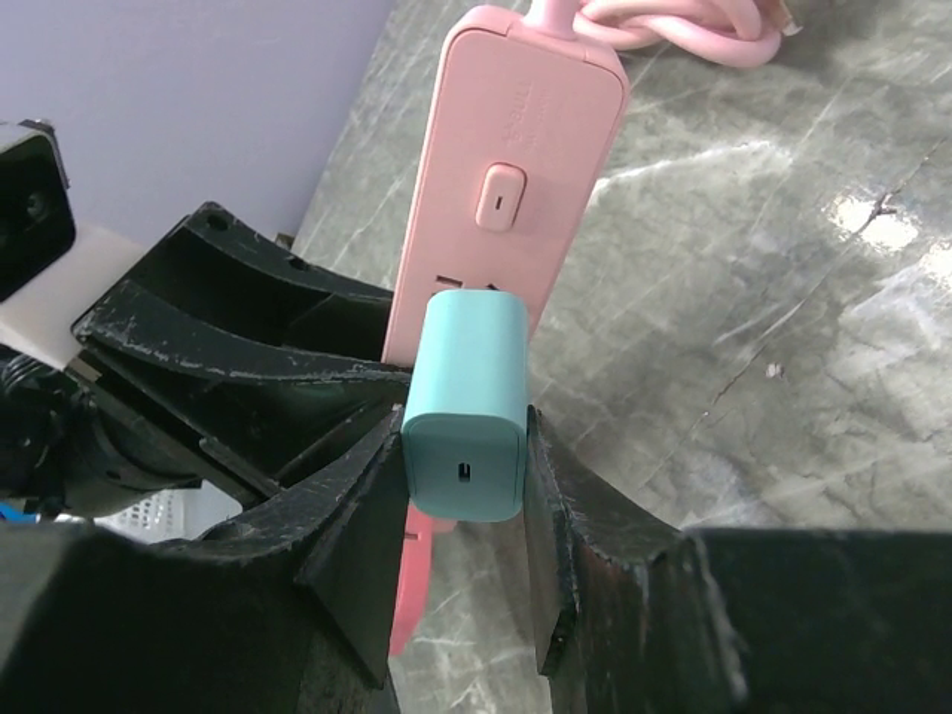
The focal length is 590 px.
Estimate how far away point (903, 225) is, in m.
0.159
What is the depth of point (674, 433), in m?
0.205
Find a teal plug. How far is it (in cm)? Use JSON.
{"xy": [467, 402], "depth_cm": 12.3}
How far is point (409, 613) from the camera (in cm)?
19.1
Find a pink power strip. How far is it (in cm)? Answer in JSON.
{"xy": [530, 97], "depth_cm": 13.4}
